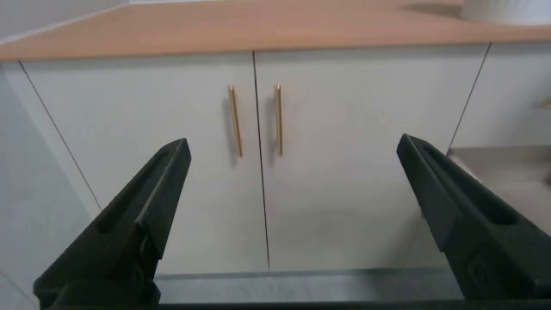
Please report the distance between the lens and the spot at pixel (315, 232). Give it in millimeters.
760
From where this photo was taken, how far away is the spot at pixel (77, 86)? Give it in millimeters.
502
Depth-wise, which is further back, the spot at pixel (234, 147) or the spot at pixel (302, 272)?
spot at pixel (302, 272)
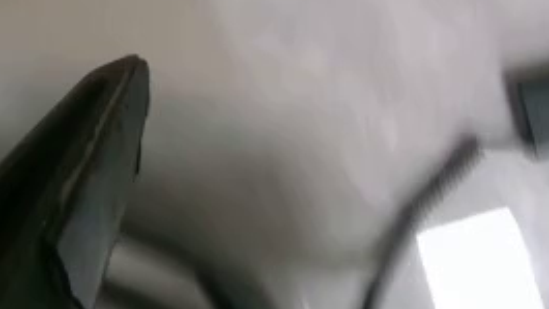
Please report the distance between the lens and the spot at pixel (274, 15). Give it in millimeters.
838
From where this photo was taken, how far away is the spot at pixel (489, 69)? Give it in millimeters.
802
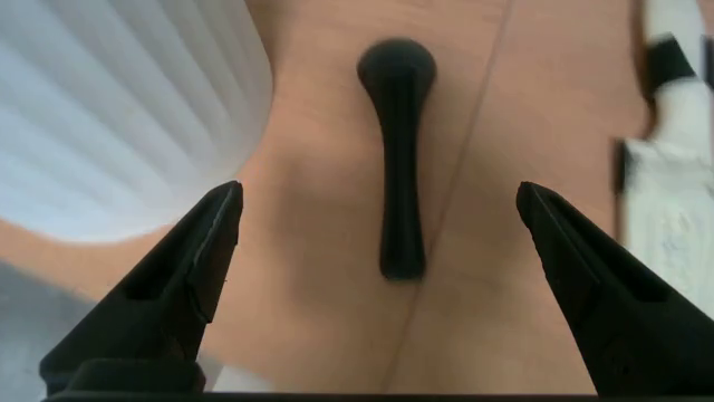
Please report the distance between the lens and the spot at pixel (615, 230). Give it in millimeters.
200
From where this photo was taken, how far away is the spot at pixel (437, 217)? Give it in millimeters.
207
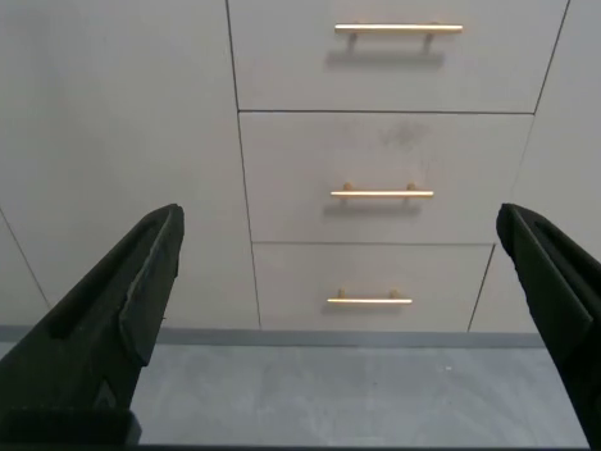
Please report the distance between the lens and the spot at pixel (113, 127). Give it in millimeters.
595
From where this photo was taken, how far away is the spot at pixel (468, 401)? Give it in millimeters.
804
